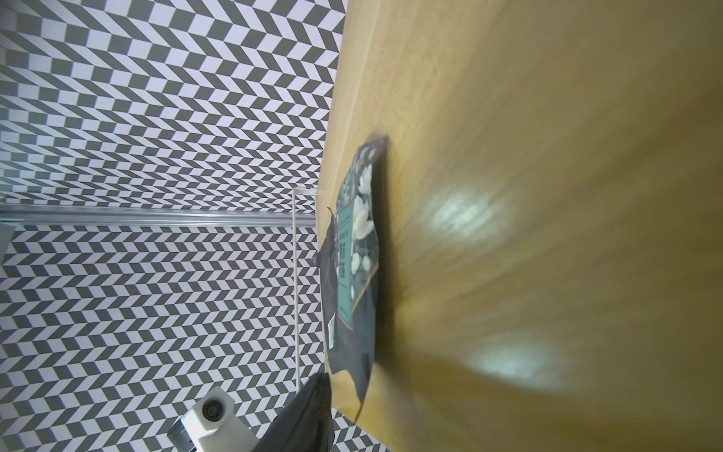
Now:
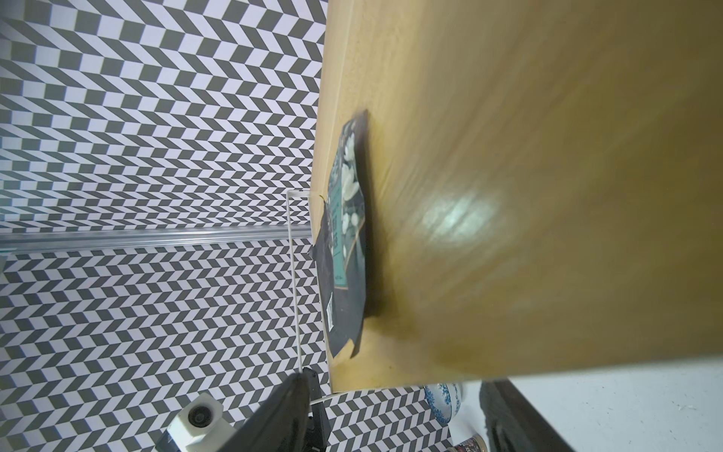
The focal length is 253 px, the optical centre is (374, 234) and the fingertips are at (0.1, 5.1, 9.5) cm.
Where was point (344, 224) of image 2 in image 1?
[353, 263]
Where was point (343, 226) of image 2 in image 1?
[352, 264]
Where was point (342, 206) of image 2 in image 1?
[352, 240]
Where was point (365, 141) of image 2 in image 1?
[383, 171]
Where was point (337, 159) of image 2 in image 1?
[349, 180]
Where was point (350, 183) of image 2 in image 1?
[363, 220]
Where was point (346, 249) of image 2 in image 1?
[354, 291]
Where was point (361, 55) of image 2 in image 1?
[385, 69]
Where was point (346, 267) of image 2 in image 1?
[353, 310]
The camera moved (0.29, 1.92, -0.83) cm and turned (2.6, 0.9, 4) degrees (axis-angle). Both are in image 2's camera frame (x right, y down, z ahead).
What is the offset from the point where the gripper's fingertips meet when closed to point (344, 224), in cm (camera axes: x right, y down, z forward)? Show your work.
In image 1: (353, 263)
Lens distortion: small
Corrected for the turn = (353, 263) rotated by (-2.6, -0.9, -4) degrees = (351, 276)
Shift in y = 276 - 224 = 52 px
Pixels from centre = 276 - 234 = 42 px
Depth = (focal length * move down - pixels from centre * move ahead) / shift = (253 * 1.92 - 42 * (-0.83)) / 52 = (485.76 - (-34.86)) / 52 = 520.62 / 52 = 10.0 cm
Right of the camera = (x - centre x) * depth / focal length = (344 - 374) * 10.0 / 253 = -1.2 cm
Down from the camera = (y - centre y) * depth / focal length = (224 - 234) * 10.0 / 253 = -0.4 cm
Offset = (right, down, depth) - fingertips = (-1.2, -0.4, 10.0) - (0.1, 5.1, 9.5) = (-1.3, -5.5, 0.5) cm
Between the fingers? no
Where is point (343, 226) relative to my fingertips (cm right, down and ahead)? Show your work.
In image 1: (352, 264)
Lens distortion: small
Corrected for the turn = (352, 264) rotated by (-2.6, -0.9, -4) degrees = (350, 277)
Shift in y = 277 - 226 = 51 px
Pixels from centre = 277 - 234 = 43 px
Depth = (focal length * move down - pixels from centre * move ahead) / shift = (253 * 1.92 - 43 * (-0.83)) / 51 = (485.76 - (-35.69)) / 51 = 521.45 / 51 = 10.2 cm
Right of the camera = (x - centre x) * depth / focal length = (343 - 374) * 10.2 / 253 = -1.2 cm
Down from the camera = (y - centre y) * depth / focal length = (226 - 234) * 10.2 / 253 = -0.3 cm
Offset = (right, down, depth) - fingertips = (-1.2, -0.3, 10.2) - (0.1, 5.1, 9.5) = (-1.3, -5.4, 0.7) cm
Between the fingers? no
